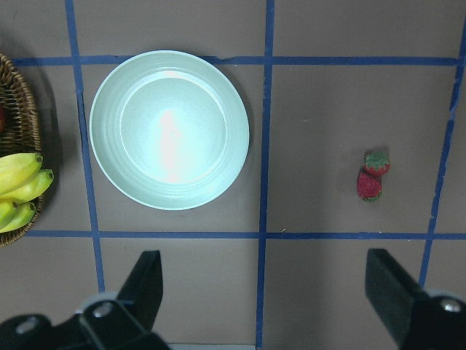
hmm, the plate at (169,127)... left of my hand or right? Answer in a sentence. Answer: Relative to the gripper, the plate at (169,127) is on the left.
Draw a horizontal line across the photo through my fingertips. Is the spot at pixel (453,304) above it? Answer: No.
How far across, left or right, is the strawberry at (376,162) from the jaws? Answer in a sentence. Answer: Centering the tool tip on the strawberry at (376,162) calls for a sideways translation of 6.1 inches to the right.
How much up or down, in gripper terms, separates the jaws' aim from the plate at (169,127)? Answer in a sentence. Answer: According to the wrist camera, the plate at (169,127) sits relative to the claw's center line at 1.5 inches up.
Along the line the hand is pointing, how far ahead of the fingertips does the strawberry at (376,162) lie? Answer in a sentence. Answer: The approach-axis offset between the TCP and the strawberry at (376,162) is 11.1 inches.
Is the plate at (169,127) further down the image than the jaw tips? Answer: No.
